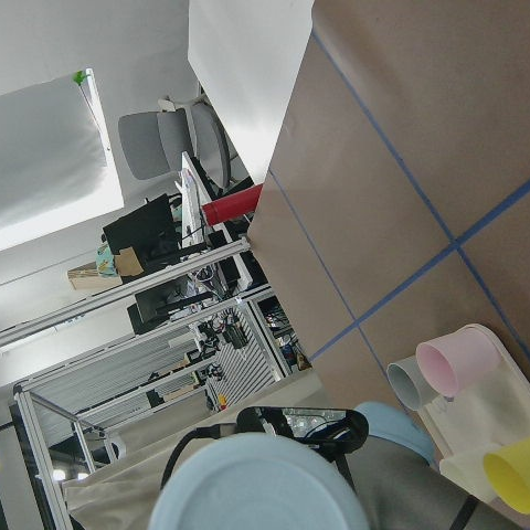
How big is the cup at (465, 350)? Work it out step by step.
True span ≈ 9.6 cm
Edge pixels: (425, 377), (487, 336)
Span in the image = √((487 - 425)² + (377 - 336)²) = 74 px
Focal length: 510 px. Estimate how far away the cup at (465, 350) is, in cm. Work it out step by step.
Depth = focal length · true span / span in the image = 510 · 9.6 / 74 = 66.2 cm
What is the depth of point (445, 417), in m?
0.858
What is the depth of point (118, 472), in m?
1.855
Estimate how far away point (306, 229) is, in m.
1.109
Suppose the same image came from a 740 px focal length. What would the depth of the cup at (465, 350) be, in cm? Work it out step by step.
Depth = focal length · true span / span in the image = 740 · 9.6 / 74 = 96.0 cm
